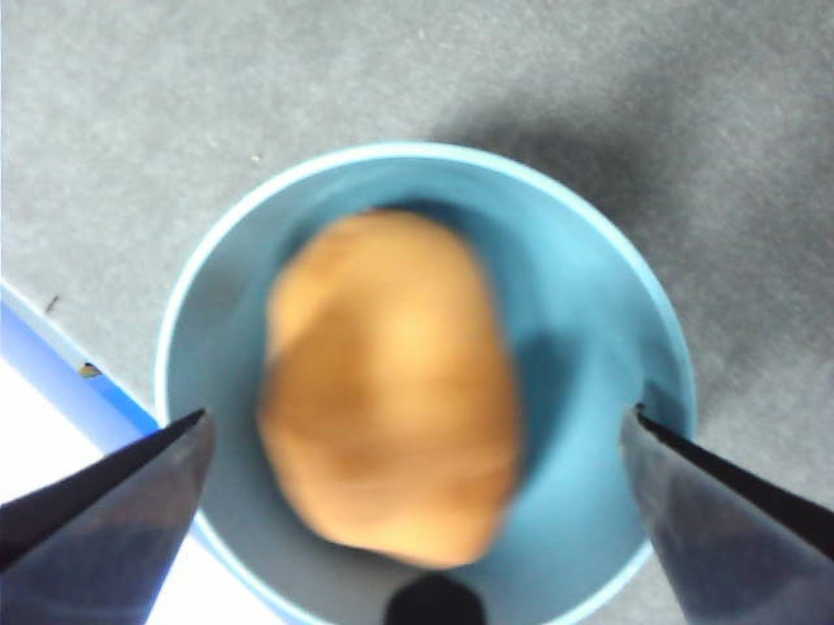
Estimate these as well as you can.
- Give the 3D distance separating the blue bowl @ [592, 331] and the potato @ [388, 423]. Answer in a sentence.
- The vector from the blue bowl @ [592, 331] to the potato @ [388, 423] has a length of 2.5 in.
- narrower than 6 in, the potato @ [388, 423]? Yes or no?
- Yes.
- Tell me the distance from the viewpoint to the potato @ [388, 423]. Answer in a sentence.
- From where the picture was taken, the potato @ [388, 423] is about 5.1 in away.
